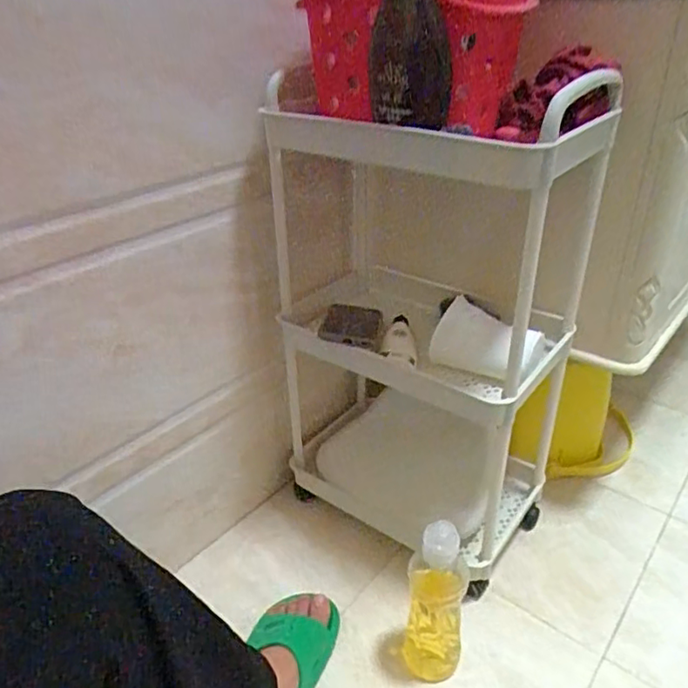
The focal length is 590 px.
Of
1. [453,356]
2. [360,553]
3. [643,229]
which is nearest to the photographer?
[643,229]

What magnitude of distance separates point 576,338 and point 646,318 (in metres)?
0.087

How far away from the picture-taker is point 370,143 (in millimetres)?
630

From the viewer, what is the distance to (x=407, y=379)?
0.700m

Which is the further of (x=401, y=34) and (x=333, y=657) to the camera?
(x=333, y=657)

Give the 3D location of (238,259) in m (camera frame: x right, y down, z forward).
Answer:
(-0.146, -0.116, 0.815)

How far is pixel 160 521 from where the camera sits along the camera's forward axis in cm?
82.8

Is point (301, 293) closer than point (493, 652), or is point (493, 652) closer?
point (493, 652)

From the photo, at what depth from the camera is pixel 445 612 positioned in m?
0.714

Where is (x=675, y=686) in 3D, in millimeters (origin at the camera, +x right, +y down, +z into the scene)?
(402, 416, 714)

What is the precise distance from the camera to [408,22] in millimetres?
510

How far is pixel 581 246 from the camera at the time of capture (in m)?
0.713

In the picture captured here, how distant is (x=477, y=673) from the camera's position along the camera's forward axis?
0.742 m

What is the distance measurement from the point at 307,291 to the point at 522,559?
0.522 m

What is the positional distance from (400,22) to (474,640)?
0.728m

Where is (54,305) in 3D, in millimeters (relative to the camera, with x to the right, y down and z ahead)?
(-303, -41, 617)

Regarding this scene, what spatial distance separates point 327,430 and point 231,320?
1.026 ft

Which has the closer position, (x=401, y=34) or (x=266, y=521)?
(x=401, y=34)

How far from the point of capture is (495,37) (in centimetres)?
59.0

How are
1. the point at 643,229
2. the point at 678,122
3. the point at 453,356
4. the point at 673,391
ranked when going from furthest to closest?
the point at 673,391 → the point at 453,356 → the point at 643,229 → the point at 678,122

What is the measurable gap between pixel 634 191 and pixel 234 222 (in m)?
0.492

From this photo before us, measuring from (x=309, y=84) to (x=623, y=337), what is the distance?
0.525 meters

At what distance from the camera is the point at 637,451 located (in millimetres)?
1064
